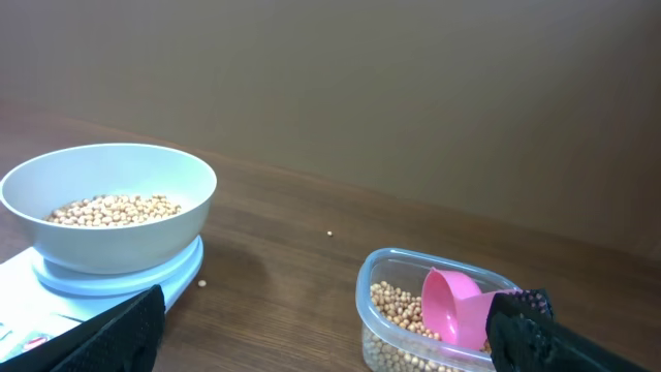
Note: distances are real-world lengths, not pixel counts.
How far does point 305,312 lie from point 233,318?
0.070 meters

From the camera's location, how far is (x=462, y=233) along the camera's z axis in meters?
0.556

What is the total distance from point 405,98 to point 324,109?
0.138m

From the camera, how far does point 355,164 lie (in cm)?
62.2

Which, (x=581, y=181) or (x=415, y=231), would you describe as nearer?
(x=415, y=231)

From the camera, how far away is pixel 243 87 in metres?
0.597

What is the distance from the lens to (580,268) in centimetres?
52.6

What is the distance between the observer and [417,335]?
242 millimetres

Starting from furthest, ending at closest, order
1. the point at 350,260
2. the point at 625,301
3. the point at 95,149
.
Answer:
1. the point at 625,301
2. the point at 350,260
3. the point at 95,149

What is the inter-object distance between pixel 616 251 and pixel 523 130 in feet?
0.974

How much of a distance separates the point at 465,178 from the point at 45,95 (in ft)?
2.739

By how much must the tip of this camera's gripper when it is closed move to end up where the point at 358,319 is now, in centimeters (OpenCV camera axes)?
(3.3, 10.3, 24.9)

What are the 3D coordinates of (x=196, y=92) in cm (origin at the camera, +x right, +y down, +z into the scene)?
(-24.0, -17.1, 61.5)

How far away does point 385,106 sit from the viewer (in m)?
0.570

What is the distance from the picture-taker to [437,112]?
559 millimetres

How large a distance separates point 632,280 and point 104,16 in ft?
3.218

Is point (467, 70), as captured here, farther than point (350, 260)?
Yes

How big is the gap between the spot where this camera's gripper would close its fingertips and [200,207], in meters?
0.229

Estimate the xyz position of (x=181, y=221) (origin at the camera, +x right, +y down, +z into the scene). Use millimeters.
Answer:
(-121, 30, 277)

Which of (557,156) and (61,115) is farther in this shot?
(61,115)

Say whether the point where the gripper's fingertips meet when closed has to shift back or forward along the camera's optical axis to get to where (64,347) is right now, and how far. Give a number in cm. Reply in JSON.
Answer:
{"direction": "back", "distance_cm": 3.3}

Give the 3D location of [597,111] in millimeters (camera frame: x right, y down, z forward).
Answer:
(424, -116, 519)

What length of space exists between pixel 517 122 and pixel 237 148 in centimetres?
49.9

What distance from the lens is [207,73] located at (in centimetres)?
59.7

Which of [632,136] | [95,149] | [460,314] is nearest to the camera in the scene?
[460,314]

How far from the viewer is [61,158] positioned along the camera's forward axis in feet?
1.071

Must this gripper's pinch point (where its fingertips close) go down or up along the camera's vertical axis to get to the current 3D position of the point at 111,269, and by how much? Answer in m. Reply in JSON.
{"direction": "down", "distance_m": 0.032}
